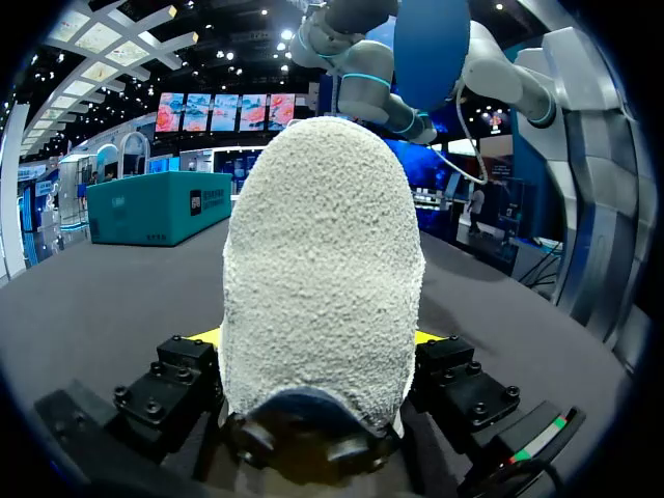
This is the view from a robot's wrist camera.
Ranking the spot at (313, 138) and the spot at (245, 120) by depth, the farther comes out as the spot at (245, 120).
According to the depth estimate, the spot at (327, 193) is six centimetres from the camera.
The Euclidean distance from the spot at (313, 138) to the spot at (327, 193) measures two centimetres.
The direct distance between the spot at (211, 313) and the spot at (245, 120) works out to five hundred twenty-eight centimetres.
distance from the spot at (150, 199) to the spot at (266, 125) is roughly four hundred ninety-seven centimetres
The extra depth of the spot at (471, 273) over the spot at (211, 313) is thirteen centimetres.
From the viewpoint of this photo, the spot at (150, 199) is thirty centimetres away.
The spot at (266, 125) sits four hundred thirty-two centimetres from the camera.
